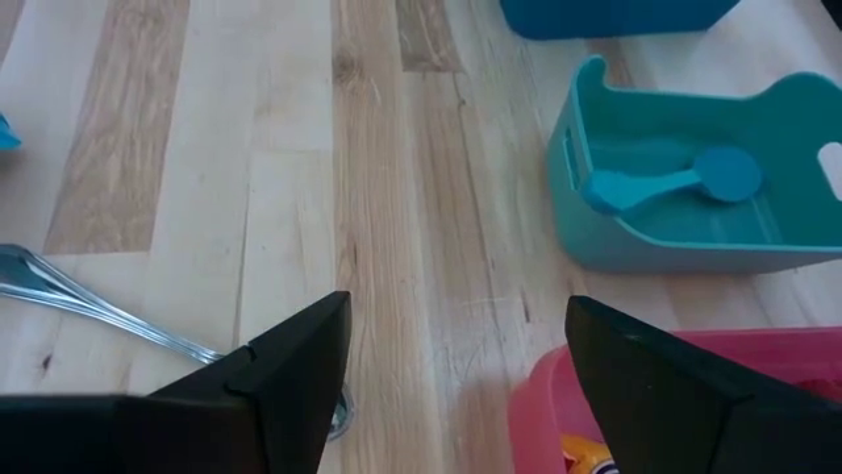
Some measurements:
If only the right half of the picture were blacked out, would the scoop at (724, 175) be mostly blacked out too? Format: JSON
Answer:
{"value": "yes"}
Going by the picture, should the silver spoon at (33, 282) be shifted right or left to make it less off-centre? Format: JSON
Answer:
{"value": "right"}
Which half, top or bottom, does the silver spoon at (33, 282) occupy after the frame is given a three-quarter turn anticlockwise? Format: JSON
Answer:
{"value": "top"}
Reading the image line by line, starting at the top like a page of text, which of the scoop at (724, 175) or the silver spoon at (33, 282) comes earlier? Format: JSON
Answer:
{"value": "the scoop"}
